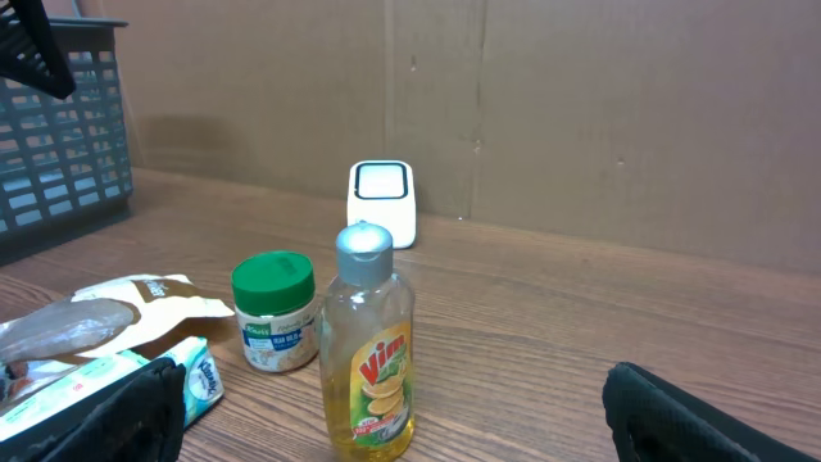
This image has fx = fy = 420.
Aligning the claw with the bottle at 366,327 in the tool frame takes 2.3 centimeters left and 7.4 centimeters down.
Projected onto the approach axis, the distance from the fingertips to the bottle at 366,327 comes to 11.4 centimeters.
